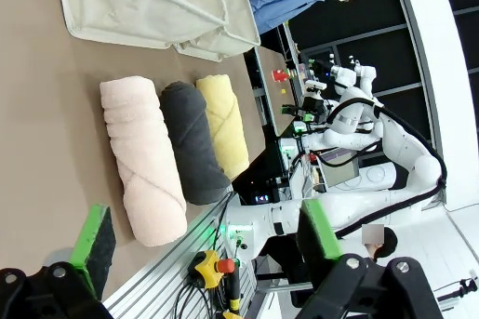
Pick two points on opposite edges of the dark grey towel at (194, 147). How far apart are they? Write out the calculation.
True span ≈ 20.6 cm
Edges: (174, 83), (211, 202)
Apparent span = √((211 - 174)² + (202 - 83)²) = 125 px
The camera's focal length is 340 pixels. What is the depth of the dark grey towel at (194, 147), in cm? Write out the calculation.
Distance from the camera = focal length · true span / apparent span = 340 · 20.6 / 125 = 56.0 cm
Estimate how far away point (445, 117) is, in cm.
342.5
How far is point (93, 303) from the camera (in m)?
0.089
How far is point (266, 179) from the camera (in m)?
2.081
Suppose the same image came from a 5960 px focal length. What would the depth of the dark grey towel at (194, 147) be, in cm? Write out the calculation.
Distance from the camera = focal length · true span / apparent span = 5960 · 20.6 / 125 = 982.2 cm
